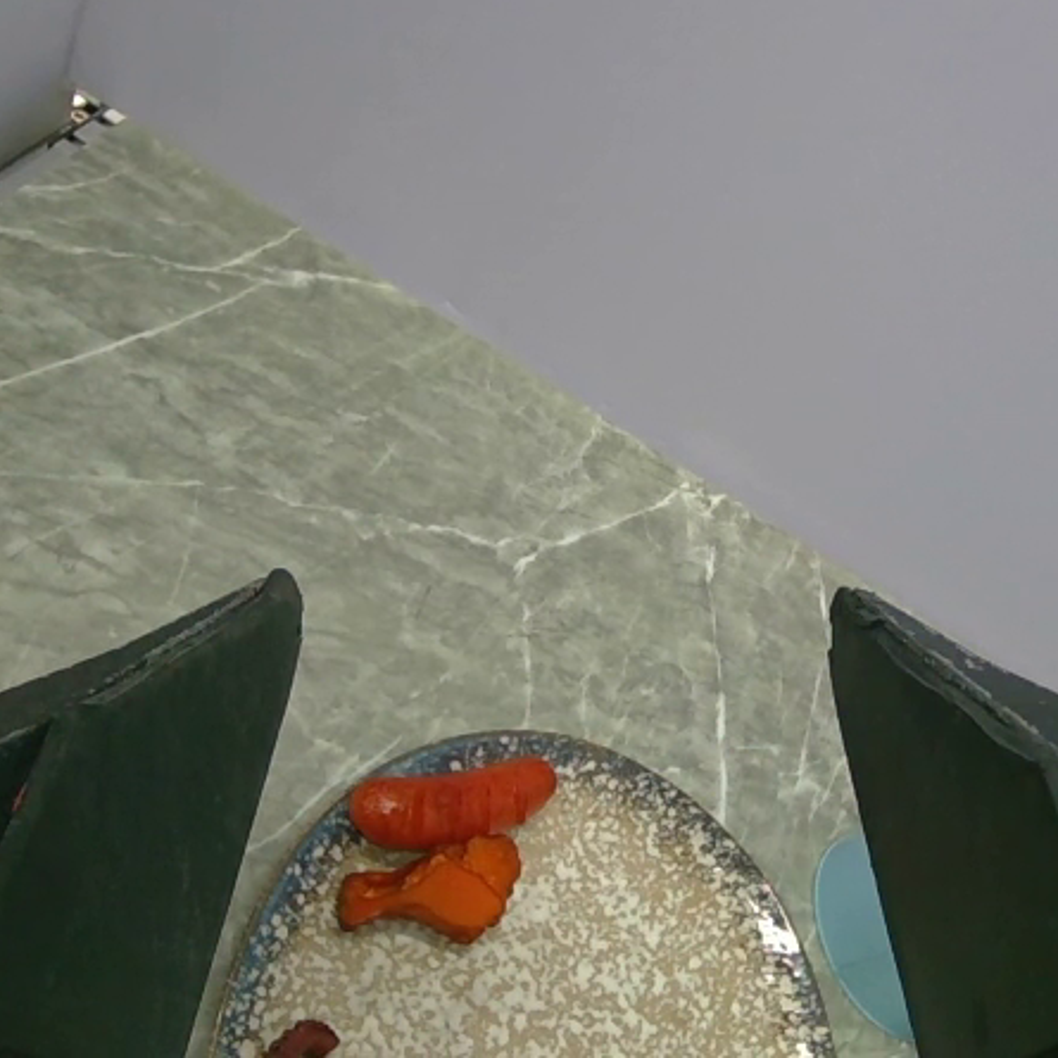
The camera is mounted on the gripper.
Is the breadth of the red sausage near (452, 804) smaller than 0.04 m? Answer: Yes.
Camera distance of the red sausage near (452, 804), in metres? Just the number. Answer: 0.366
